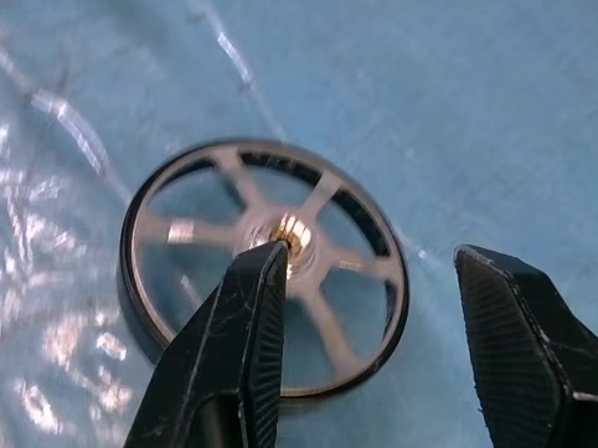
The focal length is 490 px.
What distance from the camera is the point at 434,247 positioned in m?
0.174

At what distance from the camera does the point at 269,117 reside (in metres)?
0.182

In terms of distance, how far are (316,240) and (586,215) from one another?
13.2 cm

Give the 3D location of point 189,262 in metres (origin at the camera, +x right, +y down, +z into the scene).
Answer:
(-0.032, 0.011, 0.146)

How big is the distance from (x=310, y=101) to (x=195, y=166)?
0.061 m

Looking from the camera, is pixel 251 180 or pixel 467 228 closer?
pixel 251 180

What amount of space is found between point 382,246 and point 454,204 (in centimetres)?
5.2

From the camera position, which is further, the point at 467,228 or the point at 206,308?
the point at 467,228

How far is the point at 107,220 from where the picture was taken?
0.152m

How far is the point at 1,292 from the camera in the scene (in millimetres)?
140

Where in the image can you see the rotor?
(333, 282)

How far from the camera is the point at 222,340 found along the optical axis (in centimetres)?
7.0

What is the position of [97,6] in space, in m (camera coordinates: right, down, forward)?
(-0.077, -0.083, 0.187)

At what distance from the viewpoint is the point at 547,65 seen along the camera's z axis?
22.7cm

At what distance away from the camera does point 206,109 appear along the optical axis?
0.177 metres

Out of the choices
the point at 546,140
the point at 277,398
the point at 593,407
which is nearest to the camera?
the point at 593,407

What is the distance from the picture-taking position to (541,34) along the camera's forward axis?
0.770ft

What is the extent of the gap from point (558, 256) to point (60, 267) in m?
0.176
